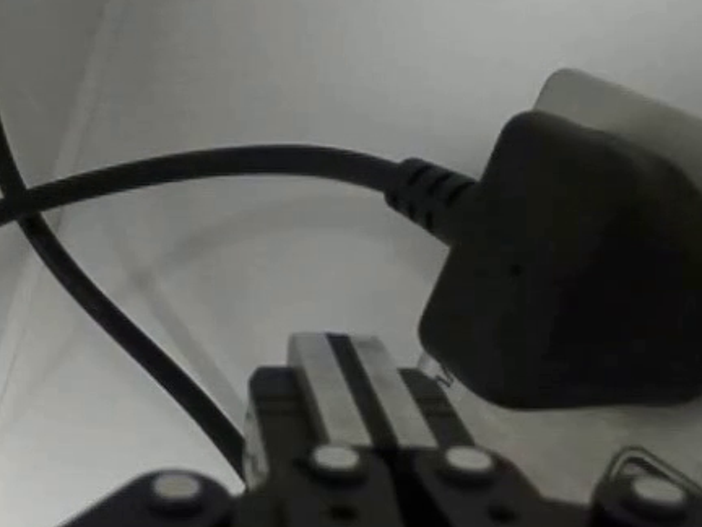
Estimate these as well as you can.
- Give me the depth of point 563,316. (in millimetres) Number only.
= 195
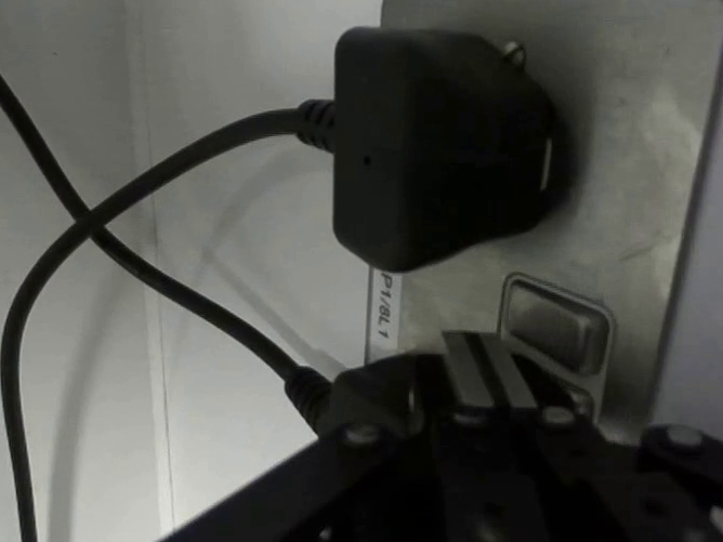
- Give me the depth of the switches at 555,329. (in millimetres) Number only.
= 155
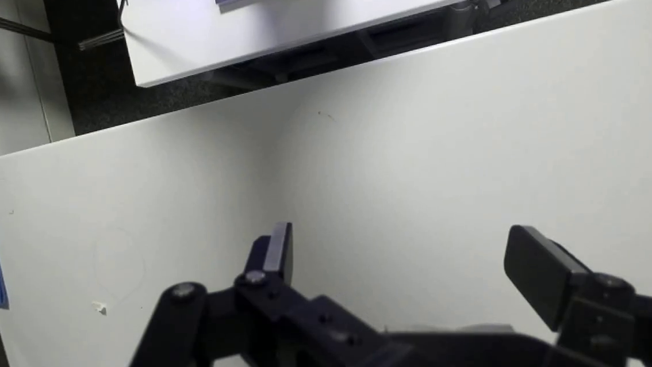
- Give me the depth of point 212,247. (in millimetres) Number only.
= 467
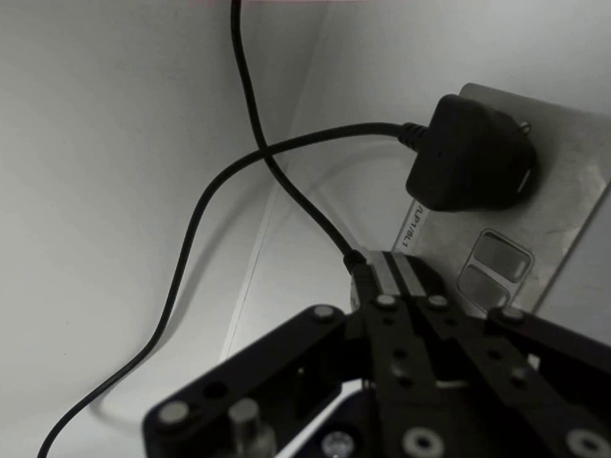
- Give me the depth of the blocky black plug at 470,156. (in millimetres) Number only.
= 178
